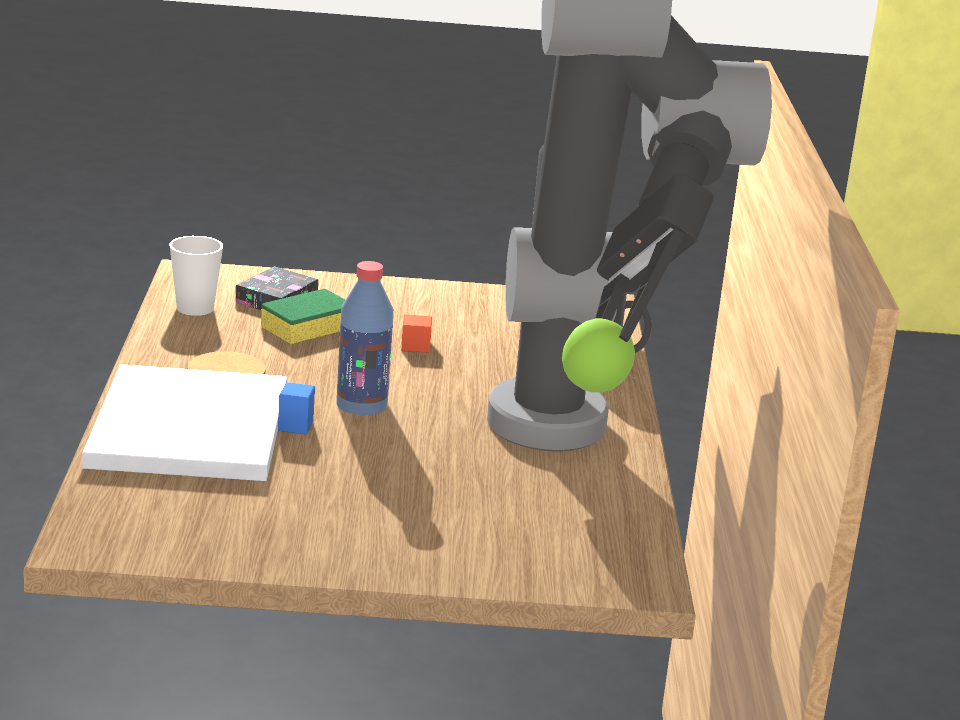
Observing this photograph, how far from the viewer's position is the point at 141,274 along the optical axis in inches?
172.01

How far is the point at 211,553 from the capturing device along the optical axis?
187.6 centimetres

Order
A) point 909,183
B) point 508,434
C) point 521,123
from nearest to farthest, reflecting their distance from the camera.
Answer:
point 508,434 < point 909,183 < point 521,123

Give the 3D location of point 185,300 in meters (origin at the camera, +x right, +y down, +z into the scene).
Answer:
(-0.383, -0.077, 2.411)

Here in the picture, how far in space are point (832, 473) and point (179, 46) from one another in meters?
4.729

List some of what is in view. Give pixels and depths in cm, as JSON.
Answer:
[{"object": "box", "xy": [273, 287], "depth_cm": 246.1}, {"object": "bottle", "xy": [365, 344], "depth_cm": 215.5}]

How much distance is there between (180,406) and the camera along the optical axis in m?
2.128

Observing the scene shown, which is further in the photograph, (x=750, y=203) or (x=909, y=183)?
(x=909, y=183)

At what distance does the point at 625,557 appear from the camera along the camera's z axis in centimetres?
193.5

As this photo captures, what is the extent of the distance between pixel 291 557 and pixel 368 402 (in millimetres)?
345

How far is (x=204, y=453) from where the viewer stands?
6.654 ft

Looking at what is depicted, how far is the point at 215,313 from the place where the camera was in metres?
2.432

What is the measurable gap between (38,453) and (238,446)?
5.183 feet

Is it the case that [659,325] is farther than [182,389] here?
Yes

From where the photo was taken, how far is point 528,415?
214.6 cm

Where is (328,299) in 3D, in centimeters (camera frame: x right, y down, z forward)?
(-19.7, -7.9, 241.8)

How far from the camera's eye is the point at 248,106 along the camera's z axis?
565.5 cm

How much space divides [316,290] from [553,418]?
0.453m
